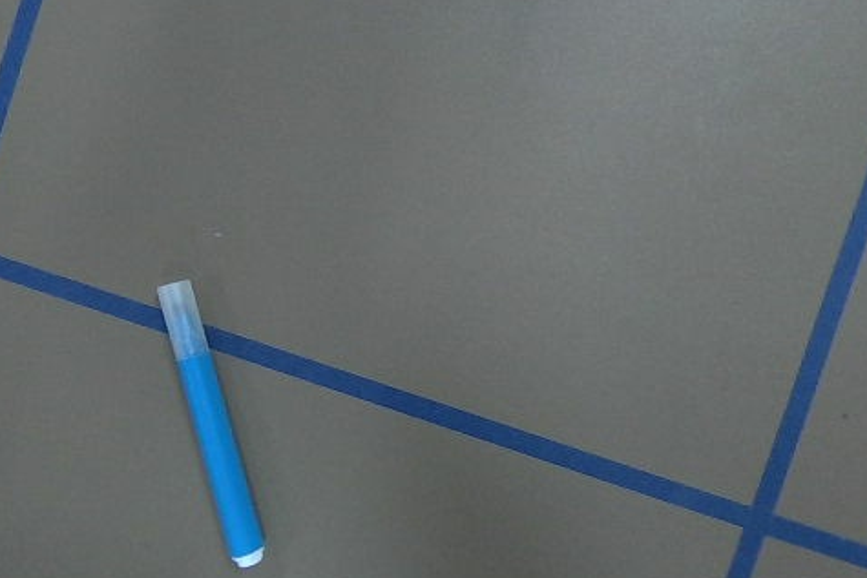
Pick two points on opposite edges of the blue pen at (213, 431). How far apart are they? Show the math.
Physical size ≈ 13.2 cm
Edge pixels: (171, 285), (251, 564)
Apparent size = sqrt((251 - 171)^2 + (564 - 285)^2) = 290 px
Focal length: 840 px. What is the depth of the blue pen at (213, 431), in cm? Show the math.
Depth = focal length * physical size / apparent size = 840 * 13.2 / 290 = 38.2 cm
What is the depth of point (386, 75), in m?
0.393
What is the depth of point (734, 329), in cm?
38.2
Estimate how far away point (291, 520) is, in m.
0.392
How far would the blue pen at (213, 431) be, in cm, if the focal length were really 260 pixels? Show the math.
Depth = focal length * physical size / apparent size = 260 * 13.2 / 290 = 11.8 cm
